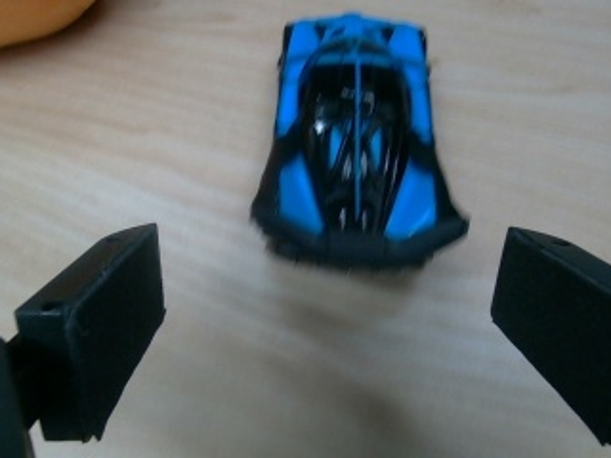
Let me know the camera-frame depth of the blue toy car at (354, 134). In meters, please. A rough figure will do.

0.15 m

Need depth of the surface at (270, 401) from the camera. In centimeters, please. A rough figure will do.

13 cm

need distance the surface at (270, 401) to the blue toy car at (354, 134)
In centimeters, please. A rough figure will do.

10 cm

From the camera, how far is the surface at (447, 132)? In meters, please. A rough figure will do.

0.19 m

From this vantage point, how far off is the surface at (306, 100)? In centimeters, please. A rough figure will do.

16 cm

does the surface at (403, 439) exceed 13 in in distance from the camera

no

